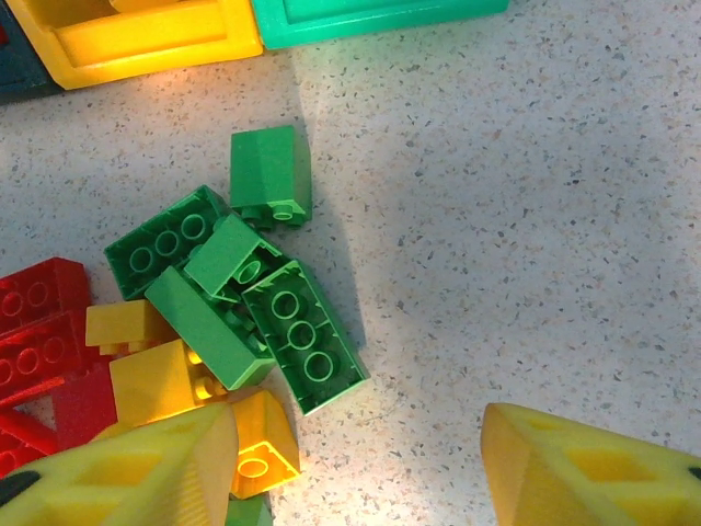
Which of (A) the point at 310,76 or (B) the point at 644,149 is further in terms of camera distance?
(A) the point at 310,76

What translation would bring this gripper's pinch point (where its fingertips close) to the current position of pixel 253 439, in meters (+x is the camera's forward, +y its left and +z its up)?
(0.087, 0.043, -0.038)

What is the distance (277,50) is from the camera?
250mm

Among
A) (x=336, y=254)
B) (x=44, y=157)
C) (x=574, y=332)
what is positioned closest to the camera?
(x=574, y=332)

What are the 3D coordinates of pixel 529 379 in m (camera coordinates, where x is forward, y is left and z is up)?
(0.192, -0.080, -0.050)

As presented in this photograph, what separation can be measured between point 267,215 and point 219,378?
8.0cm

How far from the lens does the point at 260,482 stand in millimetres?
194

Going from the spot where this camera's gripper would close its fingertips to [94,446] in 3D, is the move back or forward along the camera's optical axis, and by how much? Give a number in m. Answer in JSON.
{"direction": "back", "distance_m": 0.022}

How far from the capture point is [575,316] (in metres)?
0.193

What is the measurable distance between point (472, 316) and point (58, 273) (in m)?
0.213

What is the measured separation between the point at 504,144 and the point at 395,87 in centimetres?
6.6

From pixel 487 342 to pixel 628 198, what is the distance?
94 mm

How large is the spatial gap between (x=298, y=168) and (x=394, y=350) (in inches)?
3.89

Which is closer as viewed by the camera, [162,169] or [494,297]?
[494,297]

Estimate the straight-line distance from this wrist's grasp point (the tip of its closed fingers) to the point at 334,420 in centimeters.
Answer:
11.8

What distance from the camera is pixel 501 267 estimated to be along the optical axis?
203mm

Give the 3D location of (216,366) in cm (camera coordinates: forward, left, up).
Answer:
(18.7, 5.9, -4.3)

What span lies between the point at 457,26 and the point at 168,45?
0.154 metres

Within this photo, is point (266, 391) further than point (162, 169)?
No

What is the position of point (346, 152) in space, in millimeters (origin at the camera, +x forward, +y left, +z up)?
(230, 3, 61)

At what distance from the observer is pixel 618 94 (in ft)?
0.682

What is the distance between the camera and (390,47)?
0.776ft

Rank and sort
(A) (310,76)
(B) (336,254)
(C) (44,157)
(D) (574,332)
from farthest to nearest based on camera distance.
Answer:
1. (C) (44,157)
2. (A) (310,76)
3. (B) (336,254)
4. (D) (574,332)

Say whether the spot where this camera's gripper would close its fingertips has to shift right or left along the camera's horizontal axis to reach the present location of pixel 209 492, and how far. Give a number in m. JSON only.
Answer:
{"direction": "left", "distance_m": 0.027}

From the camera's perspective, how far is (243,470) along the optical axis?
18.9cm

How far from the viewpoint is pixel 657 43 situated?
0.686 feet

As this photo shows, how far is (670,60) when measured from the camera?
206 millimetres
